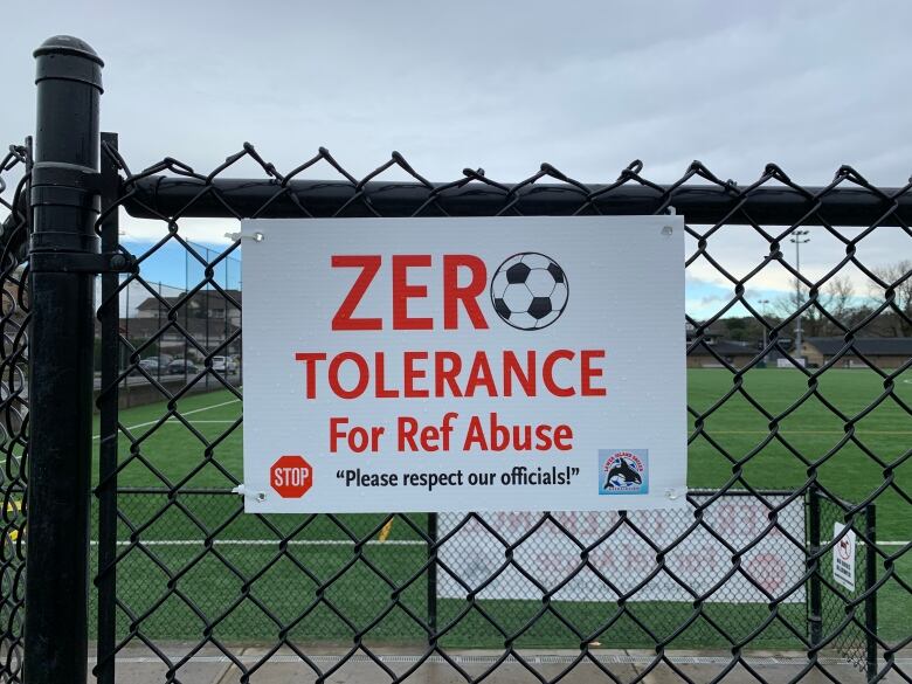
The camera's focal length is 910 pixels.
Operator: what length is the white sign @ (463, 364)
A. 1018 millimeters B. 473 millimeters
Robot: B
